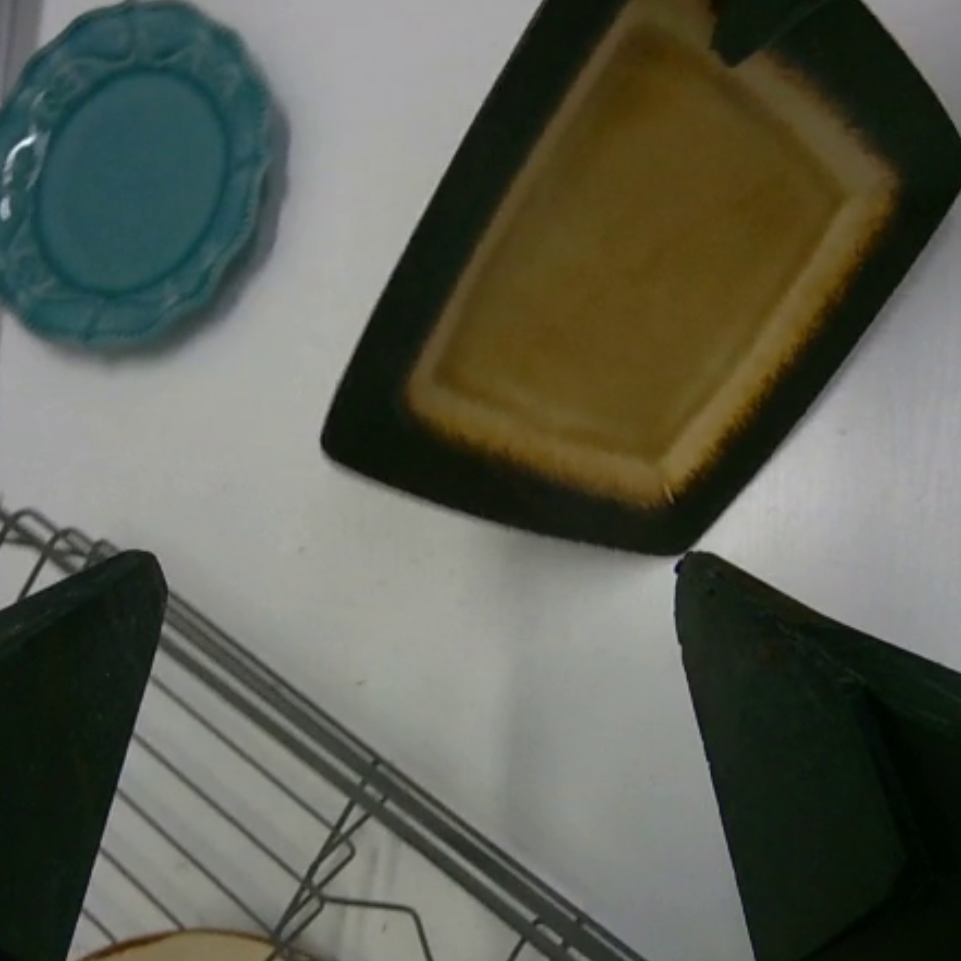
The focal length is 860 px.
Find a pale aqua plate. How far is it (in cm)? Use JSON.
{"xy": [127, 147], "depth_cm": 48.3}
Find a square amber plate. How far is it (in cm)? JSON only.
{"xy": [665, 234], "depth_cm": 27.7}
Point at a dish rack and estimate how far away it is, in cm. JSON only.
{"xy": [262, 822], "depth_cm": 41.8}
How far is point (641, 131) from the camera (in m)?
0.252
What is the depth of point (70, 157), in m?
0.495
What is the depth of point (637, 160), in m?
0.257
